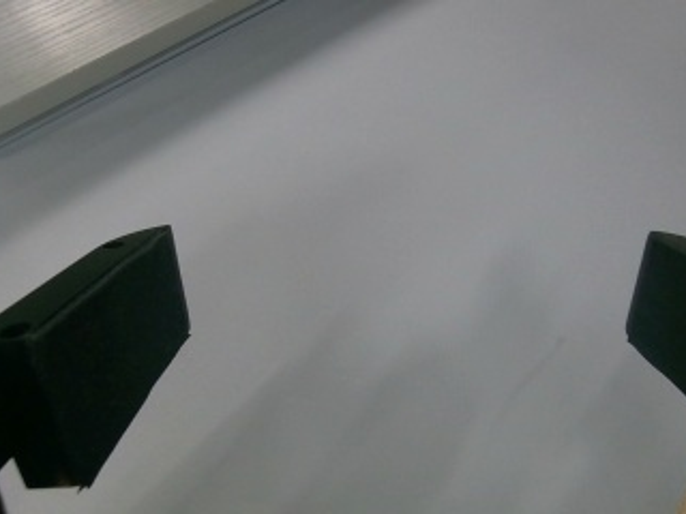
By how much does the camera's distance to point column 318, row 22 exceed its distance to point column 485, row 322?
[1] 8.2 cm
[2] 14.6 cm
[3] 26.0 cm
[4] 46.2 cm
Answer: [1] 8.2 cm
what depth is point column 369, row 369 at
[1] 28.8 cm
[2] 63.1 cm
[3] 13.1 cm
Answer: [3] 13.1 cm
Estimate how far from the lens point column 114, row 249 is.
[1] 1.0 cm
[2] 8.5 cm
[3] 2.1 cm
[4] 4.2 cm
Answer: [2] 8.5 cm
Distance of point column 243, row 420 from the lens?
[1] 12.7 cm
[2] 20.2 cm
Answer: [1] 12.7 cm
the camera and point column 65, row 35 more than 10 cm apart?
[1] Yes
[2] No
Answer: [1] Yes
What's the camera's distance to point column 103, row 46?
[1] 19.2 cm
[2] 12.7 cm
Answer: [1] 19.2 cm
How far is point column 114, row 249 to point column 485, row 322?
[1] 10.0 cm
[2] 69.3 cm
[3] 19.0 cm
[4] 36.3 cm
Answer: [1] 10.0 cm
